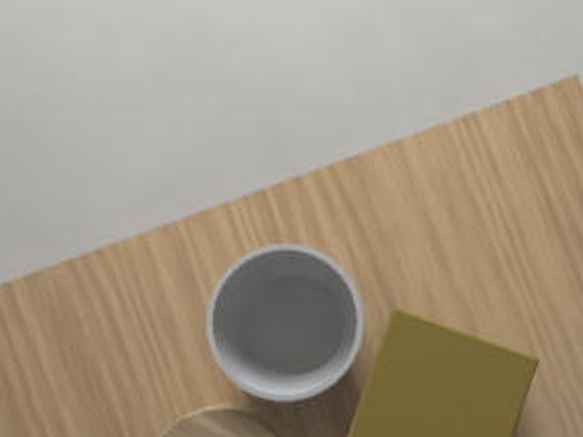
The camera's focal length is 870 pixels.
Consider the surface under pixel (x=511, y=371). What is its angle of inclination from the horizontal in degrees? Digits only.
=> 0
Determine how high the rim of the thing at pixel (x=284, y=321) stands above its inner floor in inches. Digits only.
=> 1.6
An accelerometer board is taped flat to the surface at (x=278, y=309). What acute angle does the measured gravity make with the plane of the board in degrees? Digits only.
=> 90
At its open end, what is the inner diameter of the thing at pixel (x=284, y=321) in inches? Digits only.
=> 2.2
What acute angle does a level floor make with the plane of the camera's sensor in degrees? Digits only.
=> 10
